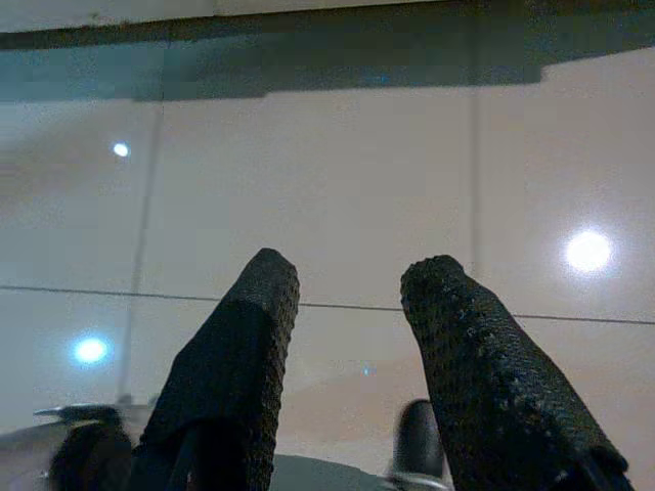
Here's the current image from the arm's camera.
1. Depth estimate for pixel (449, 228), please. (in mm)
655 millimetres.
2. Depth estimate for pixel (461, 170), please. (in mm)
671 millimetres.
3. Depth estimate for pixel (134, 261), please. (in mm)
759 millimetres.
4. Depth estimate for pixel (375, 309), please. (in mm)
649 millimetres.
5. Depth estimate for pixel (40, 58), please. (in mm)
898 millimetres.
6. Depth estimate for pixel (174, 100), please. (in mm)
818 millimetres.
